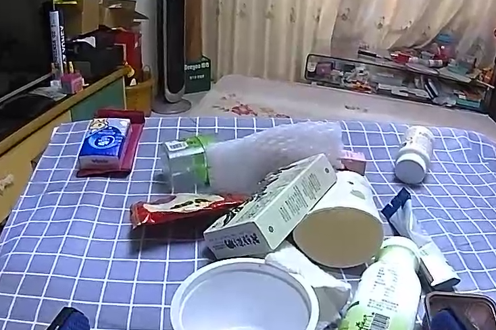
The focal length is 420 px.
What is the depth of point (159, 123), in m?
0.552
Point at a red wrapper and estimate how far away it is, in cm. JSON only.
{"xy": [184, 210], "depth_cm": 36.5}
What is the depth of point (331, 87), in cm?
251.7
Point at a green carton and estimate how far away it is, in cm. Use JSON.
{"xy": [271, 210], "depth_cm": 32.6}
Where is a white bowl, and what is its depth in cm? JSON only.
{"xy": [245, 318], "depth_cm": 29.3}
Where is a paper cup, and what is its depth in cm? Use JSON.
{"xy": [339, 222], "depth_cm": 34.6}
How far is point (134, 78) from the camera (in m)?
2.277
